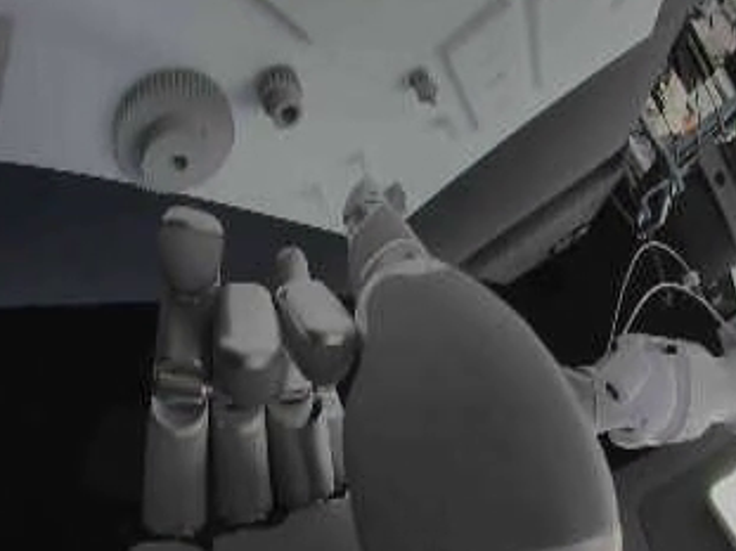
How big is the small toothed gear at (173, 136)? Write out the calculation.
True size ≈ 4.8 cm
Endpoints: (173, 69), (173, 192)
Apparent size = 192 - 69 = 123 px
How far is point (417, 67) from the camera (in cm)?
17.8
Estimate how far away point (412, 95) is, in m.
0.200
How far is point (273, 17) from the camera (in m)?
0.113
